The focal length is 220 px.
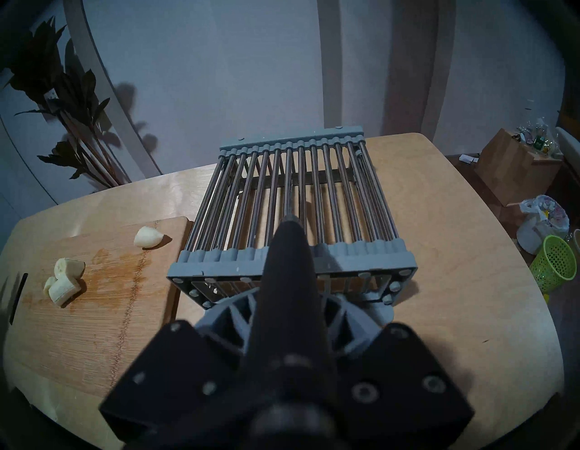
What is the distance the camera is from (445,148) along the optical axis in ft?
4.924

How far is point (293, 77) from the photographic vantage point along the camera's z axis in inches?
44.86

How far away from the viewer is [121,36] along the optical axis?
96.4 cm

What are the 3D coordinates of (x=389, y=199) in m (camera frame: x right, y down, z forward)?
(0.158, -0.040, 0.332)

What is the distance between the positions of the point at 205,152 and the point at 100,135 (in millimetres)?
705

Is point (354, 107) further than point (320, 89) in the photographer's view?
Yes

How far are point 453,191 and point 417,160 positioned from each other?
92mm

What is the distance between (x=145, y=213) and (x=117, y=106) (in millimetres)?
1404

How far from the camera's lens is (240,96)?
3.938 feet

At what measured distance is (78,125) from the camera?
1.072m

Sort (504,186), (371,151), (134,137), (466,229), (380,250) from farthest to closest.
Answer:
(134,137), (504,186), (371,151), (466,229), (380,250)

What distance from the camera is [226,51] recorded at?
40.07 inches

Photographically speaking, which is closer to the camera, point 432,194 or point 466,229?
point 466,229

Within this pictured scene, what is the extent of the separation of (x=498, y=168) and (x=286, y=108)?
136.8 cm

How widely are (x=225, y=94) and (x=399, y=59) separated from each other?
1.133 metres

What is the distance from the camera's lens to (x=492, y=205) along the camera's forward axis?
119.1 cm

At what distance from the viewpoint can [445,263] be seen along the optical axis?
0.252m

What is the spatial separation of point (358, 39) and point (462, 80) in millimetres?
710

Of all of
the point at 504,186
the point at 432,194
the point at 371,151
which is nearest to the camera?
the point at 432,194

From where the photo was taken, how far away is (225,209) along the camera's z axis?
8.76 inches

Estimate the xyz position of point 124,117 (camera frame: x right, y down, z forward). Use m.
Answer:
(-1.086, -0.724, 1.295)

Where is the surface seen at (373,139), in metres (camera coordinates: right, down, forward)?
(0.177, -0.177, 0.439)

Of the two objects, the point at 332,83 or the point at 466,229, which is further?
the point at 332,83
